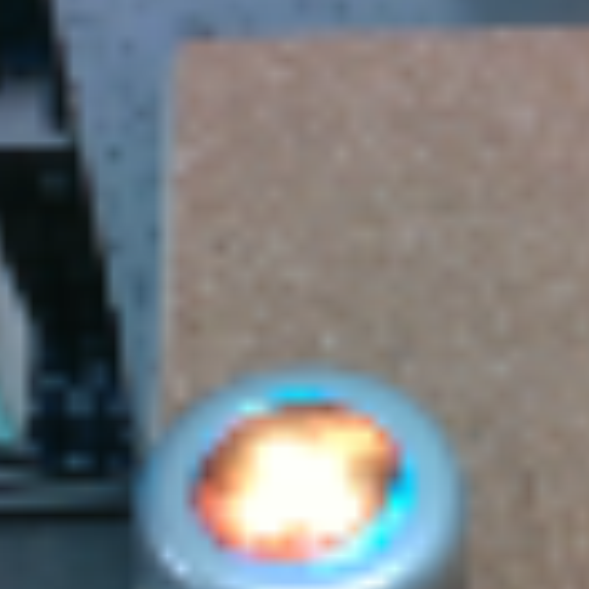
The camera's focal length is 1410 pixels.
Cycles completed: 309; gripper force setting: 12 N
Which one is closer up, the point at (435,461) or the point at (153,287)? The point at (435,461).
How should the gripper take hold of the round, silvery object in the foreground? Grip it gently by its outer sides.
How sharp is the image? Blurry, with little fine detail.
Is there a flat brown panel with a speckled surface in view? Yes, a flat brown panel with a speckled surface is in view.
distance from camera to the spot at pixel (301,488)? Approximately 277 millimeters.
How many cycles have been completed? A total of 309 cycles have been completed.
